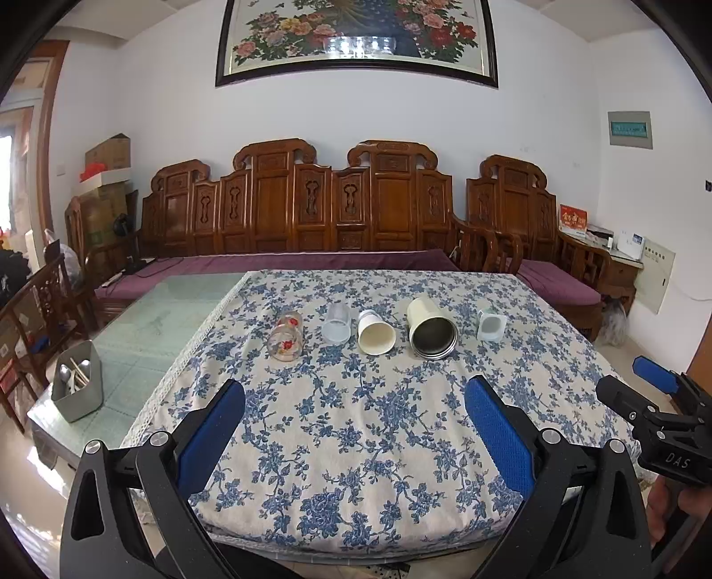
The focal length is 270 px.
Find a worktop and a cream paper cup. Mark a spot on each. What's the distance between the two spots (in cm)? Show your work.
Worktop: at (146, 321), depth ≈ 61.7 cm
Cream paper cup: at (374, 332), depth ≈ 51.8 cm
Difference in the image plane ≈ 63.7 cm
Depth difference = 61.7 - 51.8 = 9.9 cm
Distance = √(difference in the image plane² + depth difference²) = √(63.7² + 9.9²) = 64.5 cm
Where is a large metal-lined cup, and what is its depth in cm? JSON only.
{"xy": [430, 335], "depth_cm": 52.6}
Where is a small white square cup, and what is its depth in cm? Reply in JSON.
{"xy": [492, 326], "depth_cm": 55.3}
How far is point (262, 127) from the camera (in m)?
1.373
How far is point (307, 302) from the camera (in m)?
0.724
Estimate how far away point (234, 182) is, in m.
1.469
